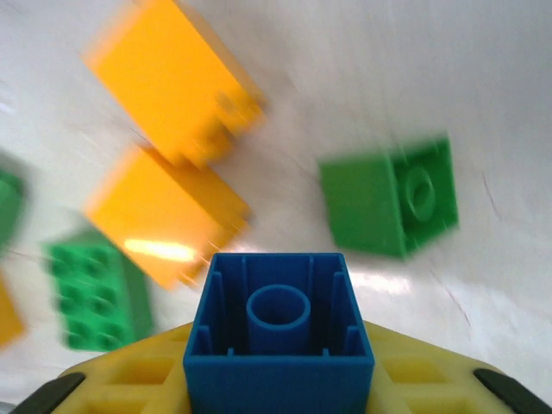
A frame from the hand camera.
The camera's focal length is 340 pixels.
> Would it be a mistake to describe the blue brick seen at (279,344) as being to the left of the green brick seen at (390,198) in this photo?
no
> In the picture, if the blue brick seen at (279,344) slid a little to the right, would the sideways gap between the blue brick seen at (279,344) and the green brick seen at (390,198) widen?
no
